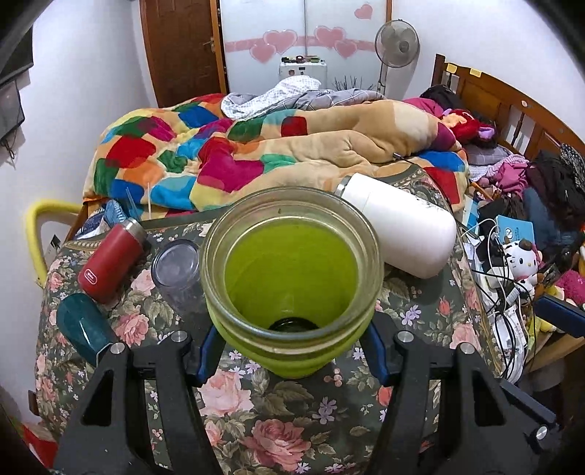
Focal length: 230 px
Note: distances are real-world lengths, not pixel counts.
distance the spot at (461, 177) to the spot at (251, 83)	184.5 centimetres.
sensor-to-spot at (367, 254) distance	7.5 centimetres.
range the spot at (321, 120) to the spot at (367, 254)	64.3 centimetres.
